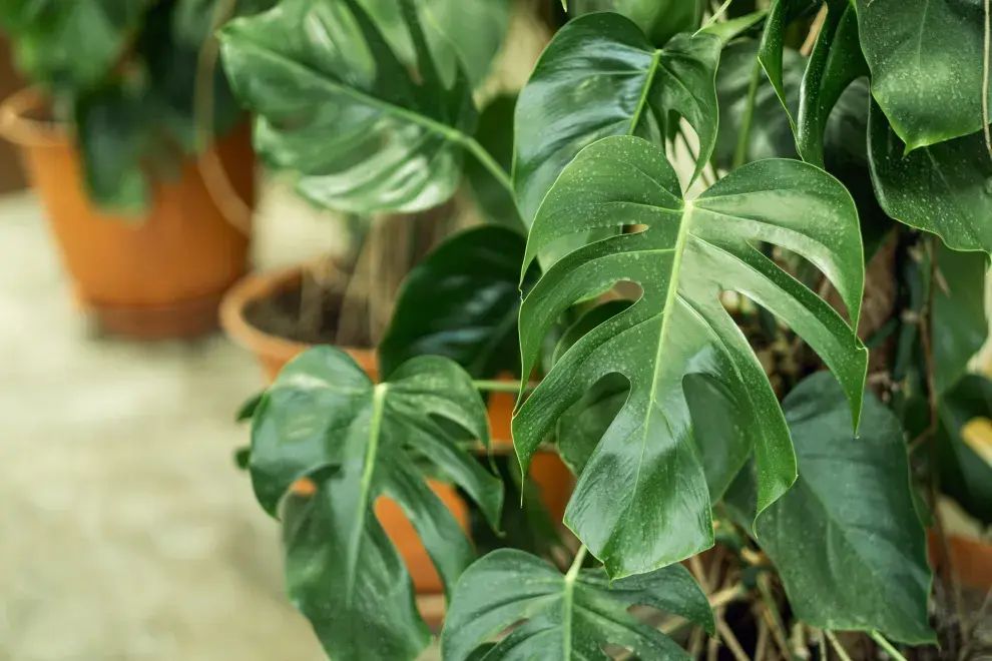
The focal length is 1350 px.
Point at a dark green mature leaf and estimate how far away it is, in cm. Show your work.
Position in the image: (681, 333)
Opposite edges: (609, 570), (735, 170)
Apparent span = sqrt((735 - 609)^2 + (570 - 170)^2) = 419 px
Real span ≈ 29.0 cm
Depth = focal length * real span / apparent span = 1350 * 29.0 / 419 = 93.4 cm
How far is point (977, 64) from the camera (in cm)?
94.7
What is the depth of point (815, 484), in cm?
108.2
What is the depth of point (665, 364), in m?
0.936
